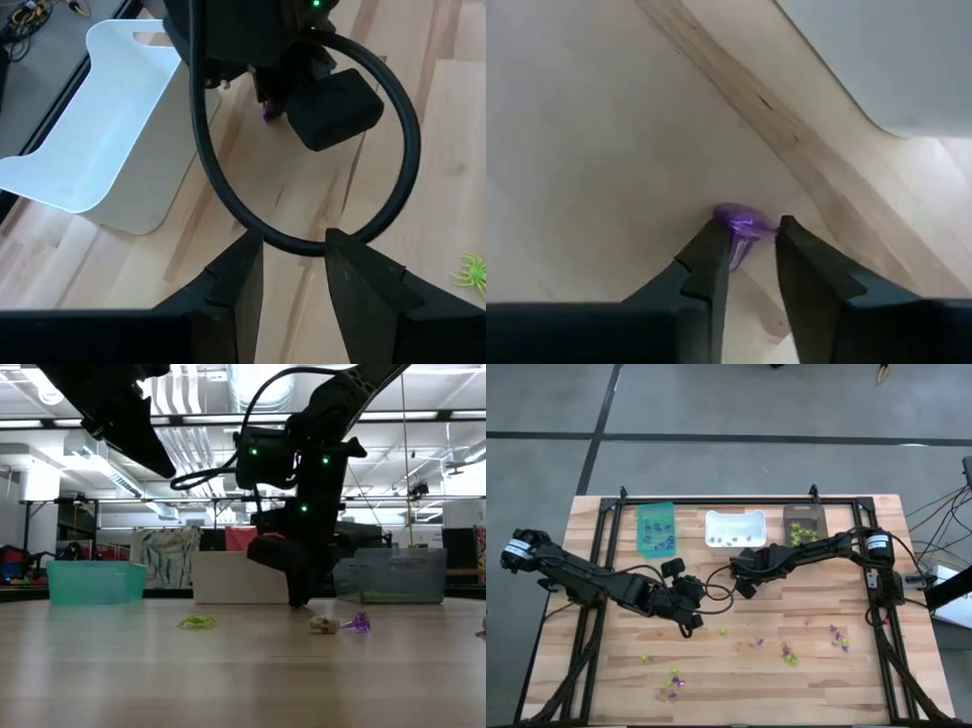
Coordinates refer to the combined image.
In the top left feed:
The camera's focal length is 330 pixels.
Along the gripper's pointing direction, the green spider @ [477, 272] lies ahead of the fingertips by 90 mm.
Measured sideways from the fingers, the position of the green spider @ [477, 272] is 133 mm to the right.
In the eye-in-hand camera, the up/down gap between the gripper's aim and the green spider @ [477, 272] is 75 mm down.
